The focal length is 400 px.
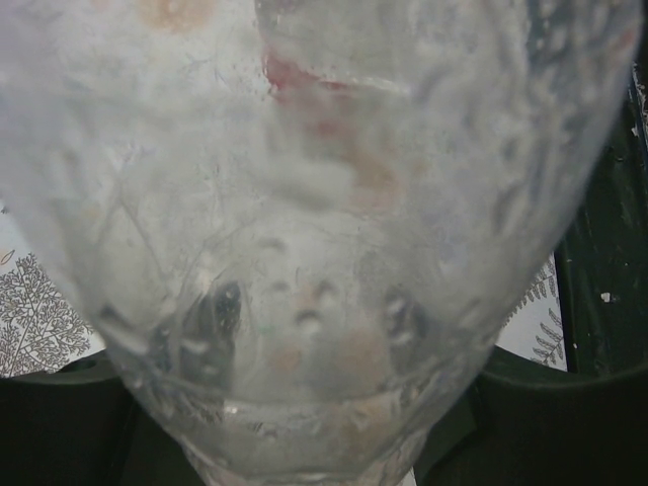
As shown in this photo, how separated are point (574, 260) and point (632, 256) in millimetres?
36

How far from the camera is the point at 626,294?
22.8 centimetres

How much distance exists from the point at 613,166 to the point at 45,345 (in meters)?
0.347

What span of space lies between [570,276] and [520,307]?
3.9 cm

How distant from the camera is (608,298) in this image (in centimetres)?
22.8

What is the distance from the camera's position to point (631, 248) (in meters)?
0.235

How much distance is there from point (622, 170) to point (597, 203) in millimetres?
29

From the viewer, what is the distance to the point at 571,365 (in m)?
0.218

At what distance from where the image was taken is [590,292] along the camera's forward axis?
8.99 inches

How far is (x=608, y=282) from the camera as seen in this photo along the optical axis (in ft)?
0.754

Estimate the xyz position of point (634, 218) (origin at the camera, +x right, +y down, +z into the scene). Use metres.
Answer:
(0.194, -0.017, 0.239)

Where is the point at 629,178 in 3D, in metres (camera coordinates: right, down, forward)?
(0.196, -0.043, 0.245)

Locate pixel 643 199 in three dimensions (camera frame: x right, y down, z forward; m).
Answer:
(0.202, -0.029, 0.242)

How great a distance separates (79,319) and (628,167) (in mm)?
337

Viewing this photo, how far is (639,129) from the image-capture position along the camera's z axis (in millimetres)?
253

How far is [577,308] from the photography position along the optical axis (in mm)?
226

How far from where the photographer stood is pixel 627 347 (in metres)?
0.221
